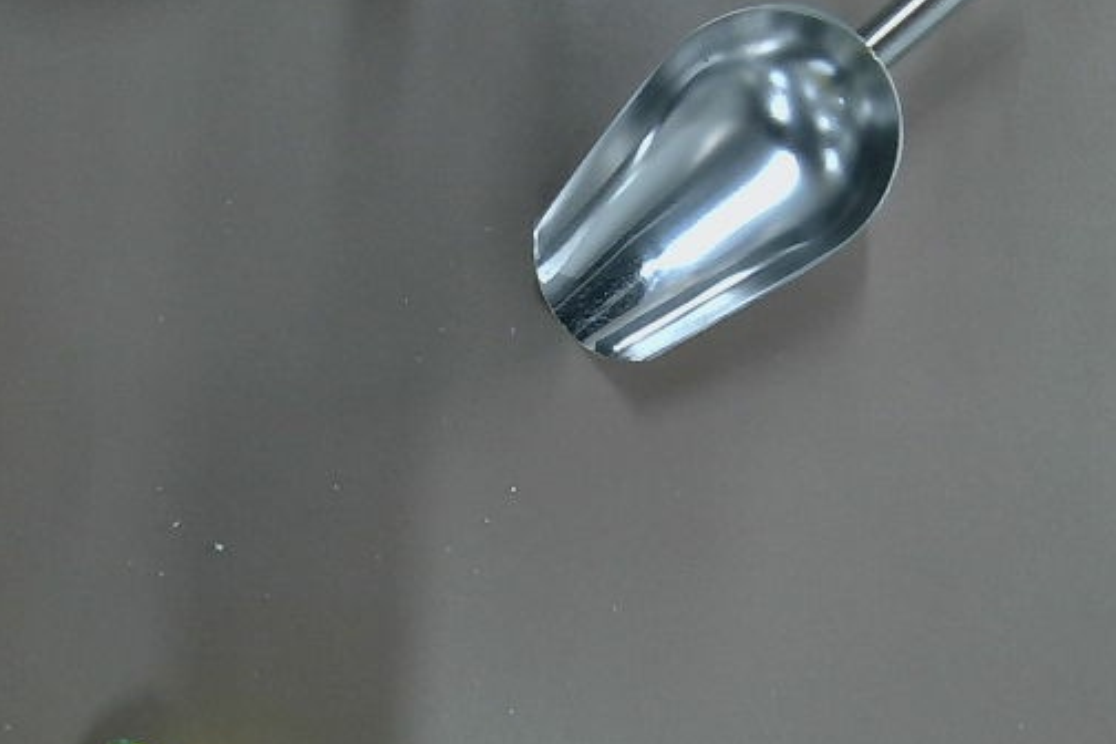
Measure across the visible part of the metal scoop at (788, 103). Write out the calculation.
True size ~ 9.1 cm
Opposite edges: (708, 23), (882, 197)
Size in the image = sqrt((882 - 708)**2 + (197 - 23)**2) = 246 px
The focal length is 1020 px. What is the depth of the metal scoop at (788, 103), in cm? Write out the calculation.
Distance = focal length * true size / size in the image = 1020 * 9.1 / 246 = 37.7 cm
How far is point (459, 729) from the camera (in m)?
0.397
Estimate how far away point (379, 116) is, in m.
0.414
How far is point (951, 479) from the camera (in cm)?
40.4
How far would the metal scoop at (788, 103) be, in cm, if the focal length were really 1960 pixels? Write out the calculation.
Distance = focal length * true size / size in the image = 1960 * 9.1 / 246 = 72.5 cm
